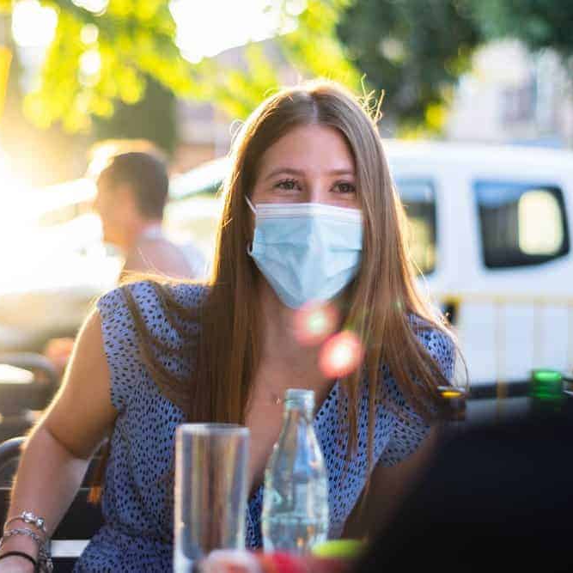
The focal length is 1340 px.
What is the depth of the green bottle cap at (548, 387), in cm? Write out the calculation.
Edges: (529, 384), (563, 384)
True size ≈ 5.3 cm
Apparent size = 563 - 529 = 34 px
Distance = focal length * true size / apparent size = 1340 * 5.3 / 34 = 208.9 cm
